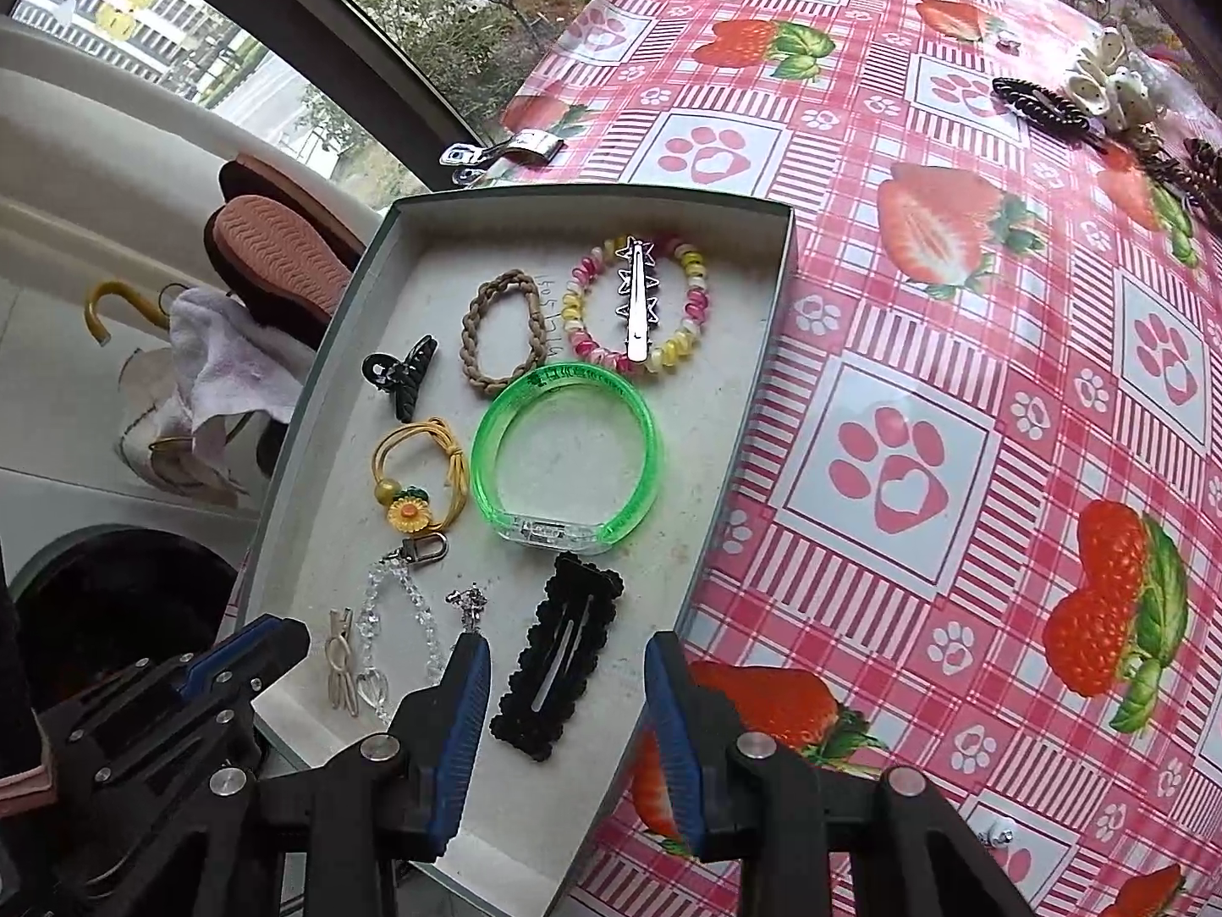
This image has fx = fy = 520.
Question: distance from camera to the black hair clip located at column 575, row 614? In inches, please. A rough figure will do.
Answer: 8 inches

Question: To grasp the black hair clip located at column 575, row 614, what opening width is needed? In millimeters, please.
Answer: 27 millimeters

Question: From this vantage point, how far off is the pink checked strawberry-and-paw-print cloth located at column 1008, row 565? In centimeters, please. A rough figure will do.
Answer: 14 centimeters

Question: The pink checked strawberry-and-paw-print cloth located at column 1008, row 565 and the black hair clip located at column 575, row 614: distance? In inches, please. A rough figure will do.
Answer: 7 inches

